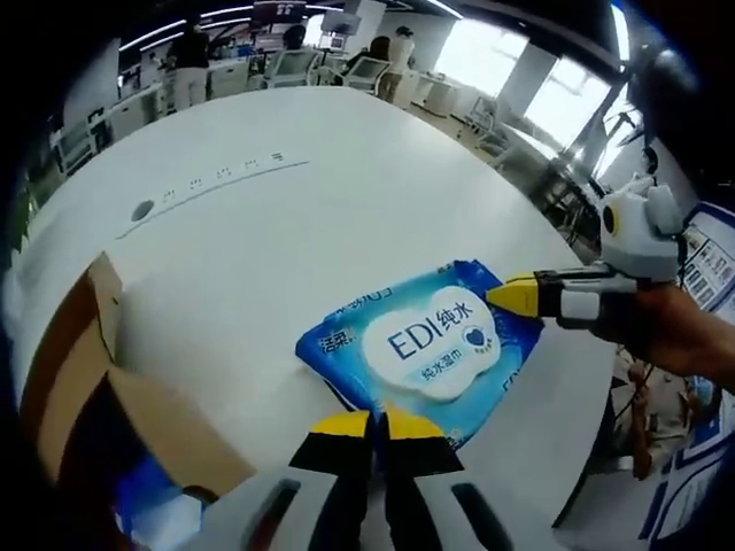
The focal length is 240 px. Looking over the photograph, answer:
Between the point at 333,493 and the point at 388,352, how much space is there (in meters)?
0.087

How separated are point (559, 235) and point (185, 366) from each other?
67.2cm

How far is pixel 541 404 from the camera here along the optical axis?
199 mm

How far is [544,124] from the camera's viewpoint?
226.9 cm

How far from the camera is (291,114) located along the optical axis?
1.296 feet

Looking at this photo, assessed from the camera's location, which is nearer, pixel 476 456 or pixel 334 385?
pixel 334 385

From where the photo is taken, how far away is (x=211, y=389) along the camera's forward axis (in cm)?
13.6

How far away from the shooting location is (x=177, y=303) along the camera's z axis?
156 mm

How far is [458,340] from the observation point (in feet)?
0.507

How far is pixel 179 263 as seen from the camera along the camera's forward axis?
0.173 m

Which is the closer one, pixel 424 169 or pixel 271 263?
pixel 271 263

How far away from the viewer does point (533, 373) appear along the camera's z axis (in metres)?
0.216

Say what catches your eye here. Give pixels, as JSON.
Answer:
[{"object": "flush cable strip", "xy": [213, 184]}]

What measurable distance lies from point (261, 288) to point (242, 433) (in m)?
0.117

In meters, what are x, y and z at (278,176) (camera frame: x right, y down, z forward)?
(-0.130, -0.160, 0.266)

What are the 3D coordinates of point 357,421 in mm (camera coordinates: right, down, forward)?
(-9, 54, 96)

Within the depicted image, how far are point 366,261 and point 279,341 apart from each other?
0.364ft
